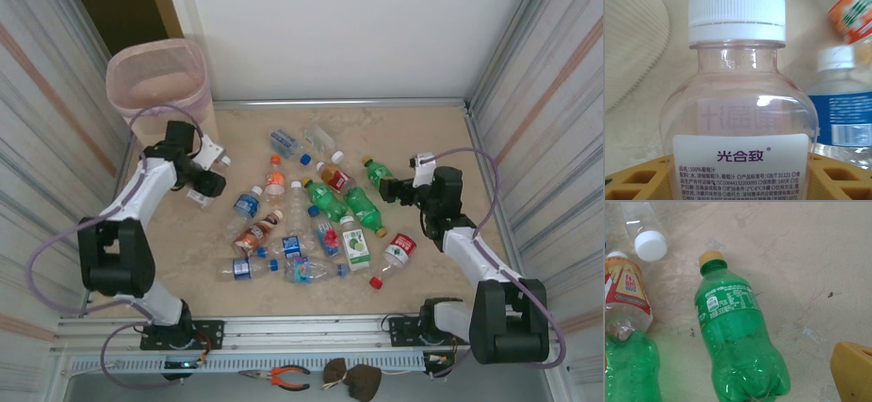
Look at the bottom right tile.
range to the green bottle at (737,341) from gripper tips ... 4 inches
